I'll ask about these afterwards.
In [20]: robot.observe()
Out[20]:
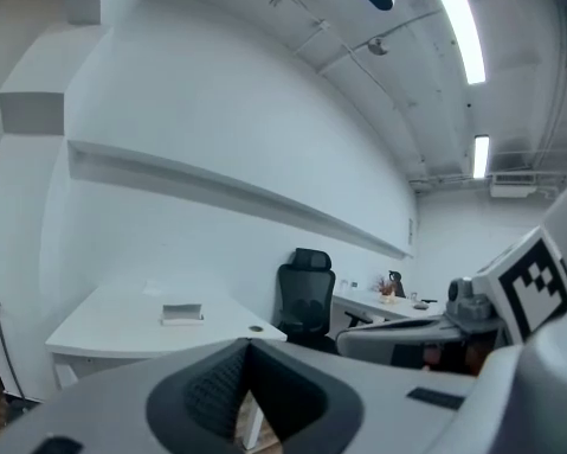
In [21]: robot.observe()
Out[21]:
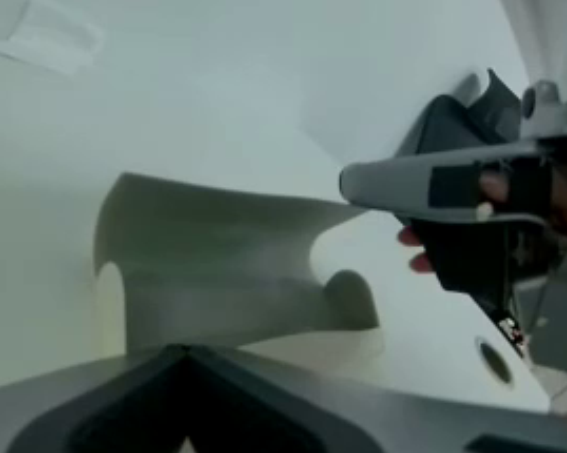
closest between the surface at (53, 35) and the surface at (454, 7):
surface at (53, 35)
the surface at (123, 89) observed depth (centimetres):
32
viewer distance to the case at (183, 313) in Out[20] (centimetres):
57
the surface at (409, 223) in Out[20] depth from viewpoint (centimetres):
369
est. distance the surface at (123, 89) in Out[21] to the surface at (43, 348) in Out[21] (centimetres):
32
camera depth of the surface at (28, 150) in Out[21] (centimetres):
16
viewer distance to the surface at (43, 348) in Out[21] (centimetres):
10
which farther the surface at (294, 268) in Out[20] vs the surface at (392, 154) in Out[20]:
surface at (392, 154) in Out[20]
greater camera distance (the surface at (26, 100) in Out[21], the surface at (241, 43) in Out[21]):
surface at (241, 43) in Out[21]
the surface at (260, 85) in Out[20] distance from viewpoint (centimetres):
117
